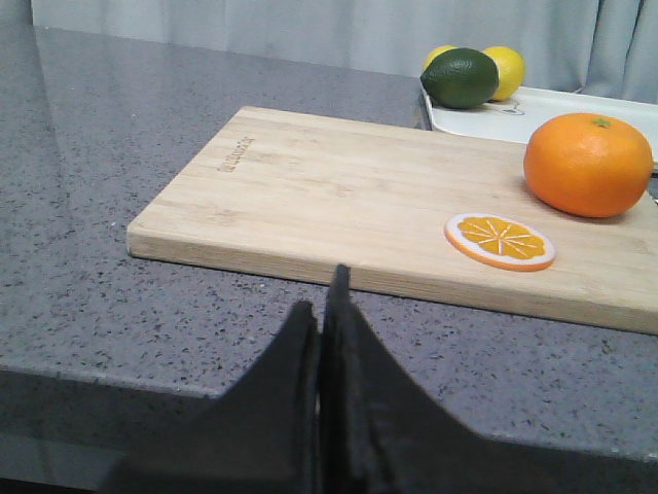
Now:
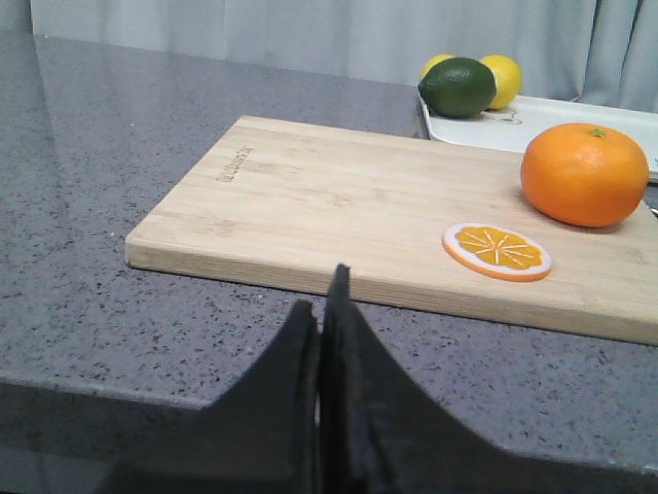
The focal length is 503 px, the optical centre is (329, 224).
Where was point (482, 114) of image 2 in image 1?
[485, 105]
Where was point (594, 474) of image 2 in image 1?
[597, 463]
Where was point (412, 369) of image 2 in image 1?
[414, 359]
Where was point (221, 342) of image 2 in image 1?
[223, 330]
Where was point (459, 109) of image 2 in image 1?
[461, 100]
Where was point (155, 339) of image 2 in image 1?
[157, 327]
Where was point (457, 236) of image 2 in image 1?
[459, 226]
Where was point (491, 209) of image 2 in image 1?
[494, 199]
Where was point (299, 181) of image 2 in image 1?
[301, 171]
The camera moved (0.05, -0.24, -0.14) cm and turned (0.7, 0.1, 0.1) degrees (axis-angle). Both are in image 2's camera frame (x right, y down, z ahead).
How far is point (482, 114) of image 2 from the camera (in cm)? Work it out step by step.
In image 1: (485, 105)
Lens distortion: small
Corrected for the turn = (485, 105) rotated by (-0.7, -0.1, -0.1) degrees = (483, 111)
Shift in y = 111 - 114 = -3 px, too small to triangulate
Depth by eye ≈ 63.4 cm
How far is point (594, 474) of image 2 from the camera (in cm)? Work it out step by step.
In image 1: (597, 463)
Lens distortion: small
Corrected for the turn = (597, 463) rotated by (-0.7, -0.1, -0.1) degrees = (598, 470)
Shift in x = 598 - 594 = 4 px, too small to triangulate
Depth by eye ≈ 18.6 cm
